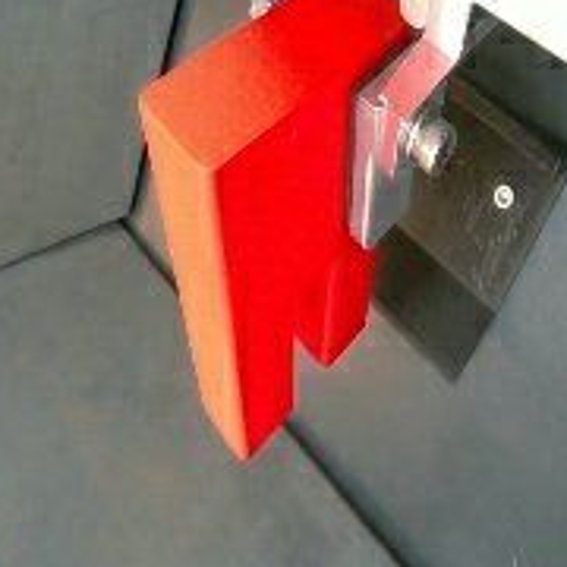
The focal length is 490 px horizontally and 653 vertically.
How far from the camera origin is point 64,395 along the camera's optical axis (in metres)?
0.412

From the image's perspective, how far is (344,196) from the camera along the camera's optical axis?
0.121 metres

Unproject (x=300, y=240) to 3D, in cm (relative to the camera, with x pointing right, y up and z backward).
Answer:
(0.4, 0.8, -11.8)

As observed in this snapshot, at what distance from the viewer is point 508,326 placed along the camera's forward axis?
0.274 metres

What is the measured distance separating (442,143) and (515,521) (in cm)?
25.1

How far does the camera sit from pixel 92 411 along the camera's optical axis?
15.88 inches

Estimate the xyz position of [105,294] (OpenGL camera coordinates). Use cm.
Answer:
(-15.4, -0.7, -43.8)

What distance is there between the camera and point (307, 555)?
1.119 feet

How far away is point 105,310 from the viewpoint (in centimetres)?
43.3

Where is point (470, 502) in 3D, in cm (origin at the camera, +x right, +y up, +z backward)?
(11.8, -10.4, -30.4)

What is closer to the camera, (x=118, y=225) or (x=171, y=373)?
(x=171, y=373)

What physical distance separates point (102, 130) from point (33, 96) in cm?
5.4

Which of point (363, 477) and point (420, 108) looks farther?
point (363, 477)

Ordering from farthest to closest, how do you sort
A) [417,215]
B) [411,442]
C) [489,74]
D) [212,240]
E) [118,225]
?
[118,225], [411,442], [417,215], [489,74], [212,240]

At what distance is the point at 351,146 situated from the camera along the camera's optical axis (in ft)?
0.368

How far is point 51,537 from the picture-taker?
0.376m

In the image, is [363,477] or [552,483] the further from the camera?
[363,477]

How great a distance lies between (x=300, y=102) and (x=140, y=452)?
1.095 ft

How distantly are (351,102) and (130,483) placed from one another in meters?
0.334

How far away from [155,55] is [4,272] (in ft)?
0.698

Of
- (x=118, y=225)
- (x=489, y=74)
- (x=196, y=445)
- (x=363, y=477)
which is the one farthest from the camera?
(x=118, y=225)

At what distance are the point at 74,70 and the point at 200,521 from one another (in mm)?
278

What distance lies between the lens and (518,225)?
257mm
